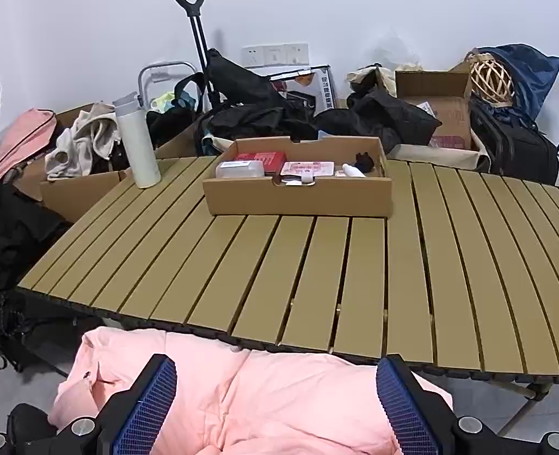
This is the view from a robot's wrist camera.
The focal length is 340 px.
The point at (110, 307) is at a depth of 422 millimeters.
The range from the camera to the point at (404, 150) is 729 millimeters.
The point at (414, 324) sits 354 millimeters from the camera.
